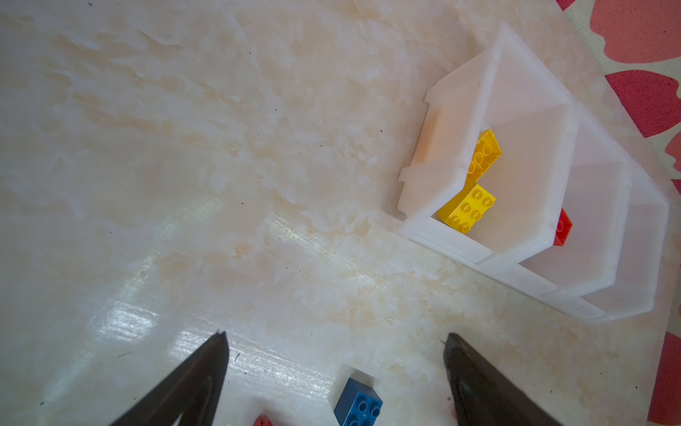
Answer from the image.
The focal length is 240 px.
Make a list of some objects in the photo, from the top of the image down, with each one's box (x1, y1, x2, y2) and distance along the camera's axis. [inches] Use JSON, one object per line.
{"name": "white plastic bin", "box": [398, 25, 577, 267], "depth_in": 9.7}
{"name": "white plastic bin", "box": [493, 105, 632, 302], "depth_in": 11.1}
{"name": "yellow toy brick", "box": [467, 130, 502, 182], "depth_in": 10.6}
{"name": "yellow toy brick", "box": [437, 180, 496, 234], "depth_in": 9.8}
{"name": "red toy brick", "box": [553, 209, 572, 246], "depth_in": 10.9}
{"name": "blue toy brick", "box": [334, 378, 382, 426], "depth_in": 8.4}

